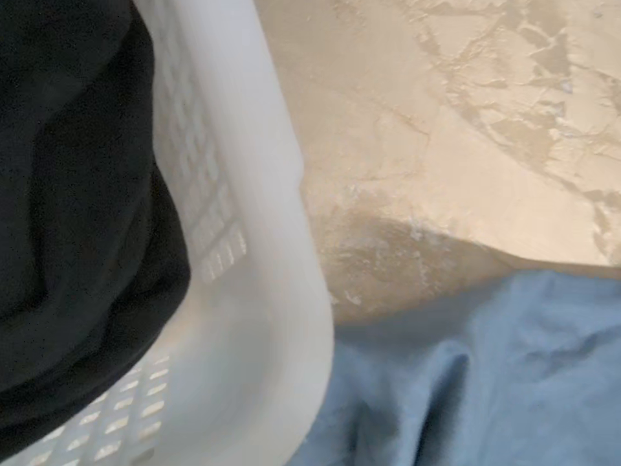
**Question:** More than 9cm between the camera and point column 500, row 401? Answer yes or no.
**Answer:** yes

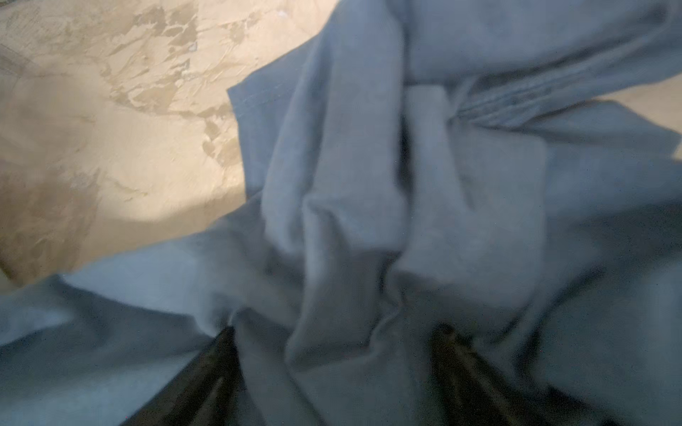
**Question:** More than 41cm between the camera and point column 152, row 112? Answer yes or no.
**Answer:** no

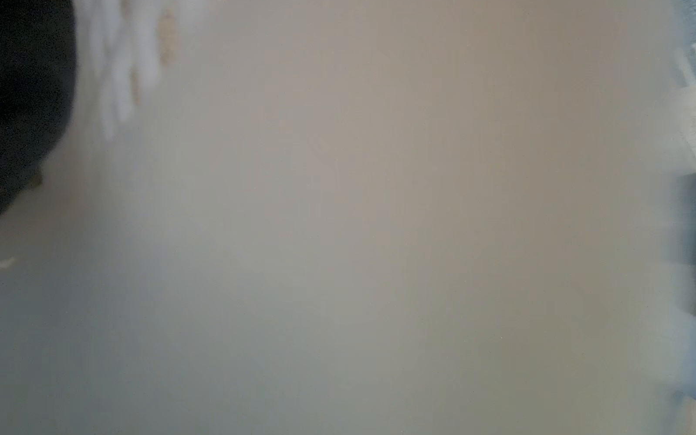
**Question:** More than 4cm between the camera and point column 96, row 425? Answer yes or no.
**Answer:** yes

